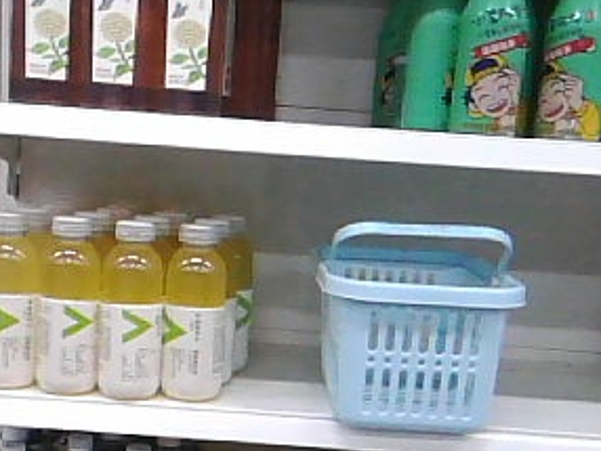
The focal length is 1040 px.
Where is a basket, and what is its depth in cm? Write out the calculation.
Position in the image: (412, 317)
Opposite edges: (325, 325), (503, 330)
Size in the image = √((503 - 325)² + (330 - 325)²) = 178 px
True size ≈ 17.4 cm
Depth = focal length · true size / size in the image = 1040 · 17.4 / 178 = 101.7 cm
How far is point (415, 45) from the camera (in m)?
1.079
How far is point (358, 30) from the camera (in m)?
1.311
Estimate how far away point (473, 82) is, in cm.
101.6
